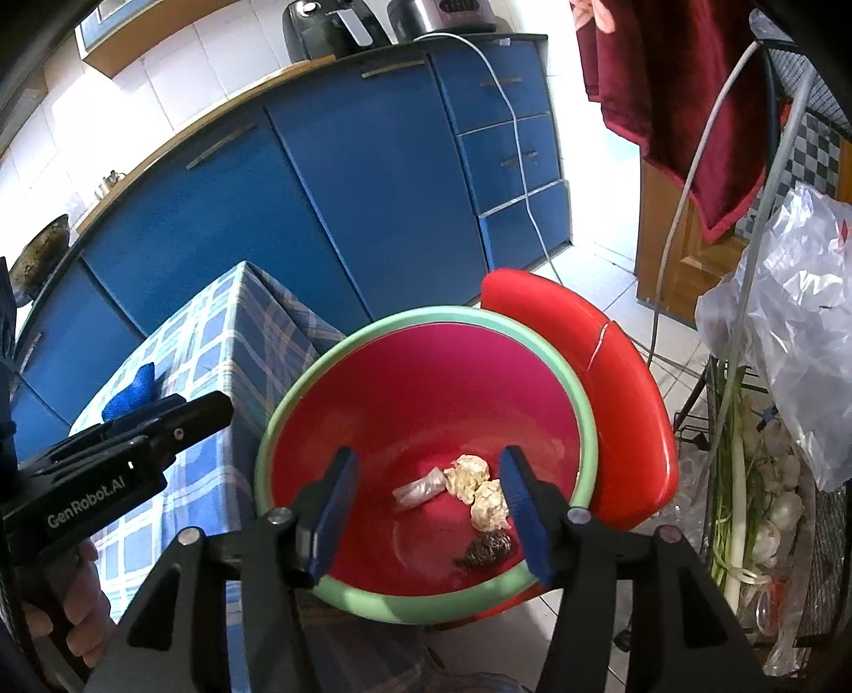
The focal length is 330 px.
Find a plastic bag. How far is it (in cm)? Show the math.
Position in the image: (418, 489)
Endpoints: (396, 503), (445, 476)
Size in pixels = √((445 − 396)² + (503 − 476)²) = 56 px
True size ≈ 7.3 cm
Depth = focal length × true size / size in pixels = 330 × 7.3 / 56 = 43.0 cm
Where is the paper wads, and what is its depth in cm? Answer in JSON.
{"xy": [482, 493], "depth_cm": 37.5}
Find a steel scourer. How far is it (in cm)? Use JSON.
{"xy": [488, 549], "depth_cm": 33.3}
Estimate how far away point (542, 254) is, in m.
1.017
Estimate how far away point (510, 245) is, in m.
0.921
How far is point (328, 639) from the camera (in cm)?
14.0
